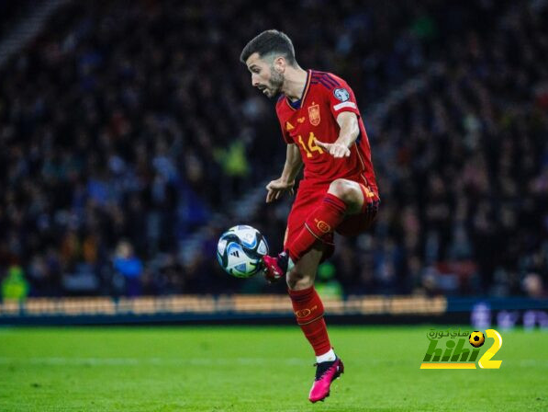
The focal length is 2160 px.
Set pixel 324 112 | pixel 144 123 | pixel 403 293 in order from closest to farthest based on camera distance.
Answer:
pixel 324 112 → pixel 403 293 → pixel 144 123

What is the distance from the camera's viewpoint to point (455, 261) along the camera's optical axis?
123ft

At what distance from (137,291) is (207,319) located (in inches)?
52.7

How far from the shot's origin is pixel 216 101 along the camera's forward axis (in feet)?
150

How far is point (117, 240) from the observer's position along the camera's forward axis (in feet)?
134

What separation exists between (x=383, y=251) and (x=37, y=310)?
6.18 meters

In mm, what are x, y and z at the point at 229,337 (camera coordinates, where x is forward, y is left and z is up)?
(33218, 677, -2023)

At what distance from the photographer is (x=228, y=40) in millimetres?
48530

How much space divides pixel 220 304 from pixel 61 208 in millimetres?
5676

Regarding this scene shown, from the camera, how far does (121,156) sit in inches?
1730

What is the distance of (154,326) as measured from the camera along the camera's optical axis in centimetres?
3765

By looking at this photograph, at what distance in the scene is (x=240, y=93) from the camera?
46.6 m

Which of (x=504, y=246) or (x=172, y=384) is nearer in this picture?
(x=172, y=384)

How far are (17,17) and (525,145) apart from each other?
23.8 metres

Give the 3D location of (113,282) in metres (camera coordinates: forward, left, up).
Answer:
(38.18, 2.84, -1.35)

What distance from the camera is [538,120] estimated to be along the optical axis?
134ft

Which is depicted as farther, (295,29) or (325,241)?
(295,29)

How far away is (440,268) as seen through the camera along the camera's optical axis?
3772 centimetres

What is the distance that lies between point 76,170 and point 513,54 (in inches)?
367

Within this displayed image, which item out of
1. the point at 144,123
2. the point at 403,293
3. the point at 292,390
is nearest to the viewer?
the point at 292,390

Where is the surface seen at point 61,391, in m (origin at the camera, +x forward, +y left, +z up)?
(17.93, 1.76, -1.53)

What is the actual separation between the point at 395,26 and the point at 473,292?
13554 mm
